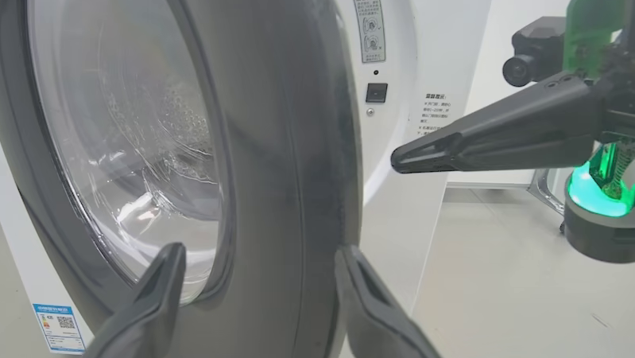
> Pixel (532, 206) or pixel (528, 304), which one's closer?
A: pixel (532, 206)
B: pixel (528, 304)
B
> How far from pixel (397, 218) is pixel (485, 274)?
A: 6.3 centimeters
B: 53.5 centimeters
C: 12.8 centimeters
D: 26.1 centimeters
B
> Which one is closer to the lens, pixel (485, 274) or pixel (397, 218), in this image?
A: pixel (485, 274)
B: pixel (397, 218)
B
